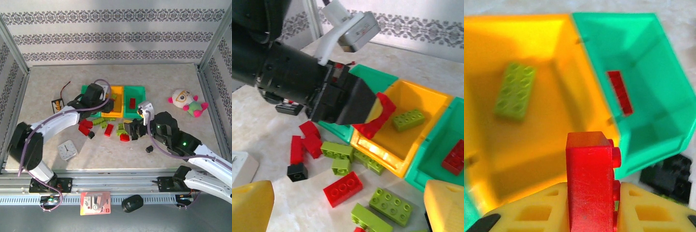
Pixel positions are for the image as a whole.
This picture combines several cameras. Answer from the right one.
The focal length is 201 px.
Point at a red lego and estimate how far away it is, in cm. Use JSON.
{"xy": [620, 91], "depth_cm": 26.9}
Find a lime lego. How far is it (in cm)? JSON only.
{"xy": [514, 91], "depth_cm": 22.0}
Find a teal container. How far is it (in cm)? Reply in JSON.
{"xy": [661, 73], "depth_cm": 26.4}
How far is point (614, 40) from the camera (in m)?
0.270
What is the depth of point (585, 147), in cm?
8.1
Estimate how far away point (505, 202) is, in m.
0.166
